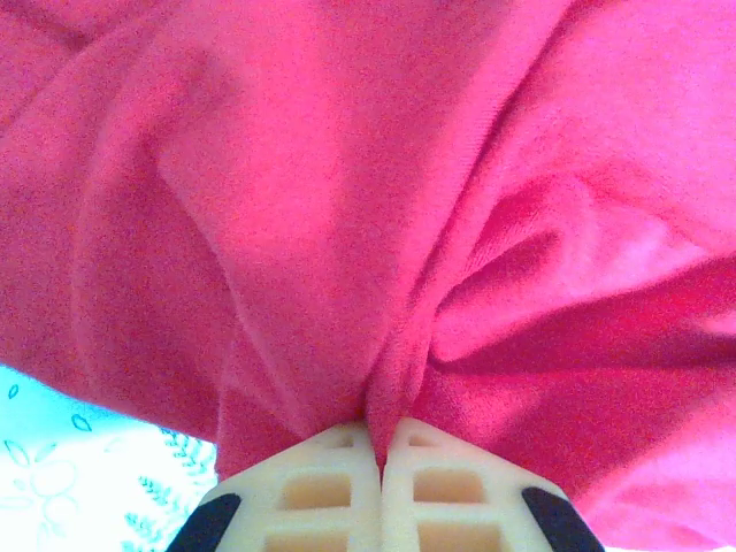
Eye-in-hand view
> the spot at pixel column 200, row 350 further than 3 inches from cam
Yes
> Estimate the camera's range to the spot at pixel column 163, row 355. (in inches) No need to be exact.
5 inches
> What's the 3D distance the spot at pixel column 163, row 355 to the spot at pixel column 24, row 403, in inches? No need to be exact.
2 inches
